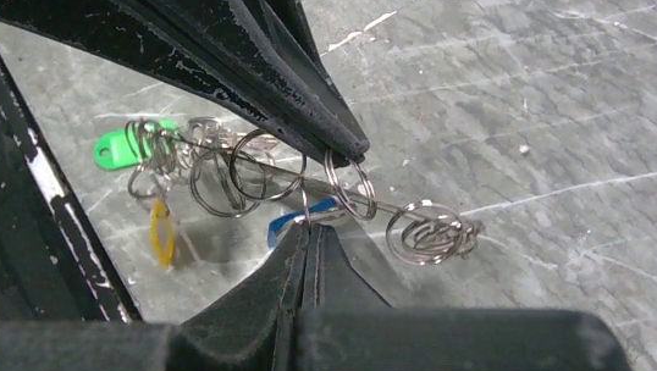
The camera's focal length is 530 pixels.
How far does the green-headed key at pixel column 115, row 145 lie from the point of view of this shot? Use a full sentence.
The green-headed key at pixel column 115, row 145 lies at roughly 11.9 inches from the camera.
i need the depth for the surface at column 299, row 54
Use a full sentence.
The surface at column 299, row 54 sits 5.7 inches from the camera.
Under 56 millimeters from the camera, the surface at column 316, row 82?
Nope.
